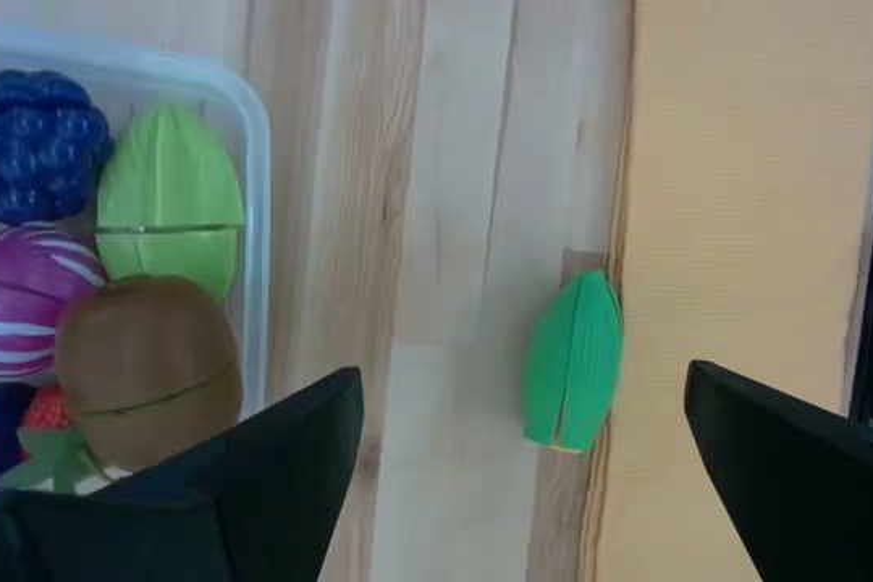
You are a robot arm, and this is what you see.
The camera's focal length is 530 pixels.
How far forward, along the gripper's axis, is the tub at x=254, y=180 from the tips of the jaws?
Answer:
Close to 9.4 centimetres.
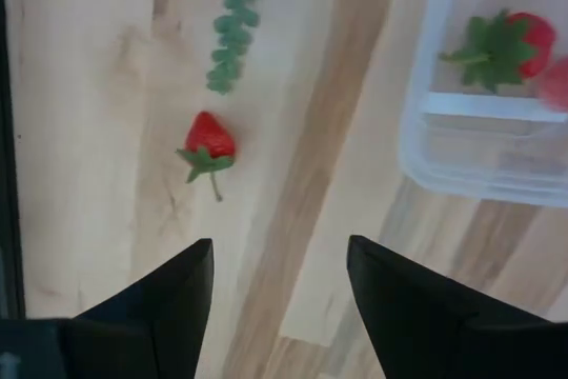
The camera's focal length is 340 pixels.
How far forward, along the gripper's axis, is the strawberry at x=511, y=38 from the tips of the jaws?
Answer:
Close to 7.9 centimetres.
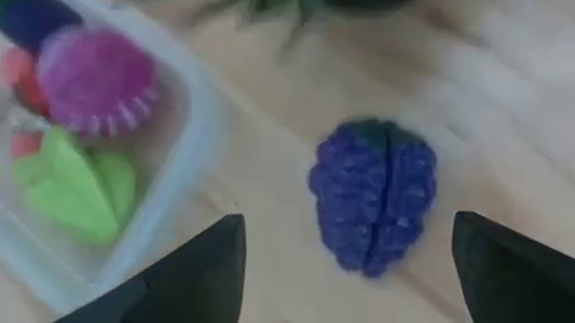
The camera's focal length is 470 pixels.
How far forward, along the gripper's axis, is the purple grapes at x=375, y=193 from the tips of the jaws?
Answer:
Close to 5.3 centimetres.
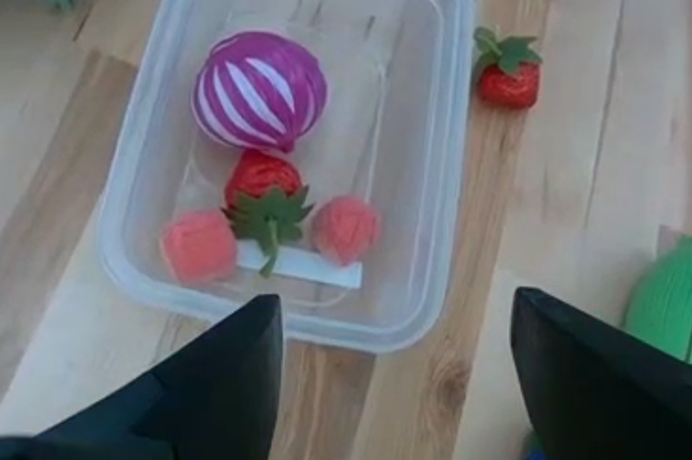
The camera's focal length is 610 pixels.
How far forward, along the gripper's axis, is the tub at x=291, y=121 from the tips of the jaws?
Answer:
Close to 13.5 centimetres.
